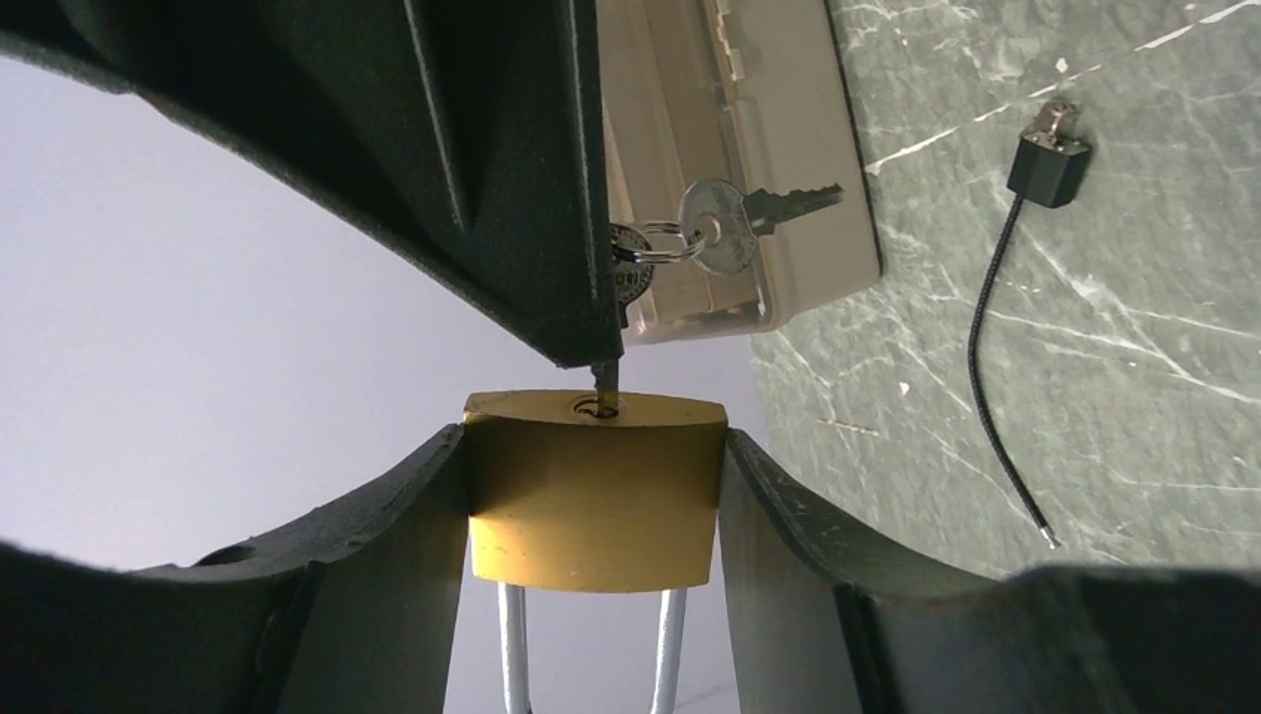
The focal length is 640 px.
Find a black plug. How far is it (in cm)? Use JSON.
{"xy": [1053, 156], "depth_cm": 33.6}
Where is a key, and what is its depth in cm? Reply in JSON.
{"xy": [747, 216], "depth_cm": 12.9}
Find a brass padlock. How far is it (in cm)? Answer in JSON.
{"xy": [592, 490], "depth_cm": 13.7}
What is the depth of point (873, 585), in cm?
6.1
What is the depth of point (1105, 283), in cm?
34.5
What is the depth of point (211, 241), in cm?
63.2
